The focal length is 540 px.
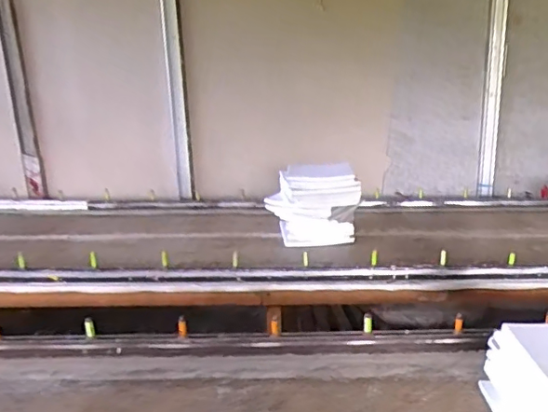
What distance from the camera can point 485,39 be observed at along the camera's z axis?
7.998ft

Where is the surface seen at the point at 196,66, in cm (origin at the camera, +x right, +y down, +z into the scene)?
(-35.8, -66.0, 274.8)

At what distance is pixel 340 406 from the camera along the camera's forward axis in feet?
2.966

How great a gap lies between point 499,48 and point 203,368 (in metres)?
2.077

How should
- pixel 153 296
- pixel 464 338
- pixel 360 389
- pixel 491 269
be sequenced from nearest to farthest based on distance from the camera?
1. pixel 360 389
2. pixel 464 338
3. pixel 491 269
4. pixel 153 296

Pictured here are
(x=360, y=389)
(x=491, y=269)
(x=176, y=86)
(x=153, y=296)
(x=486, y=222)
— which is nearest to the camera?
(x=360, y=389)

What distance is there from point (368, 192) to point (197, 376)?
1.620 meters

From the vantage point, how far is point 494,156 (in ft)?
8.217

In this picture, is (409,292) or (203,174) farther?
(203,174)

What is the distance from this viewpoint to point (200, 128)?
281.7 cm

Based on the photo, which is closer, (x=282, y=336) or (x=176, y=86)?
(x=282, y=336)

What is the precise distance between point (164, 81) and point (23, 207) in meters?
0.863

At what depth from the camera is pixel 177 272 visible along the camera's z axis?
150.5 cm

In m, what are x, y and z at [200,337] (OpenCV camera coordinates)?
(-0.149, 0.274, 1.137)

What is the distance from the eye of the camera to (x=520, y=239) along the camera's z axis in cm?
177.1

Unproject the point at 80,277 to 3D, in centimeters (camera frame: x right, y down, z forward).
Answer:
(-50.0, 19.1, 149.7)

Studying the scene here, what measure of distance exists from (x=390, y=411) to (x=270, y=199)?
3.487 ft

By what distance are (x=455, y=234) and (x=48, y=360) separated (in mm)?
1270

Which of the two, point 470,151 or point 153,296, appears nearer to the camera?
point 153,296

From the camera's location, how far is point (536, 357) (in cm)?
70.4

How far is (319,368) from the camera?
1021 millimetres

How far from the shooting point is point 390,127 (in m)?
2.589

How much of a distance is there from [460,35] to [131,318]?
1887 millimetres
